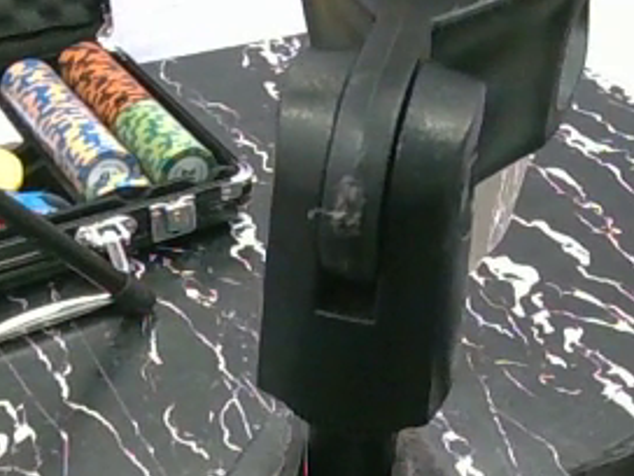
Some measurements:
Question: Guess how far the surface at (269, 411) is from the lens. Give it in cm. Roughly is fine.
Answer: Approximately 46cm

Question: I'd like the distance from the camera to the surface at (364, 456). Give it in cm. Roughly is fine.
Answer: Approximately 12cm

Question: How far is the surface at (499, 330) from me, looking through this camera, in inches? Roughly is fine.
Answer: Approximately 20in

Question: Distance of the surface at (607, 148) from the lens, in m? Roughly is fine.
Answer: Approximately 0.70m

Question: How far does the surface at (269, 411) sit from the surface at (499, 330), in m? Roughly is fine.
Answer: Approximately 0.15m

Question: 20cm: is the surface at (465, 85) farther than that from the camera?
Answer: No

